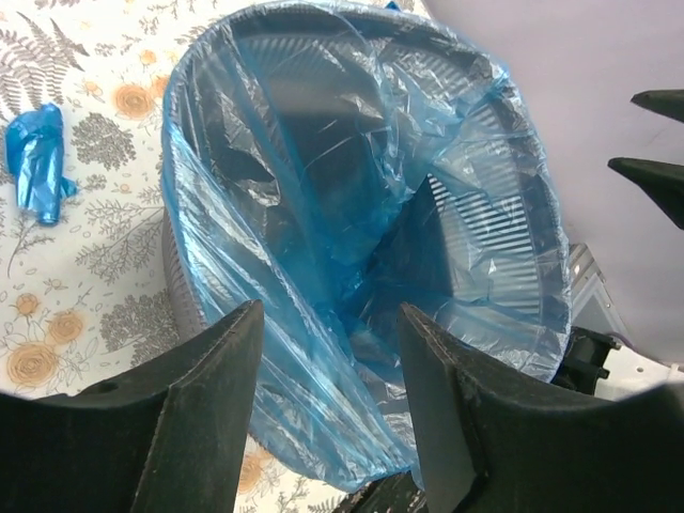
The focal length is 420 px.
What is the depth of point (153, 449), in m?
0.060
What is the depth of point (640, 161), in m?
0.264
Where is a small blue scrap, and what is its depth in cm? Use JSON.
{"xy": [37, 160], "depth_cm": 39.1}
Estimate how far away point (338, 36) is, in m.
0.237
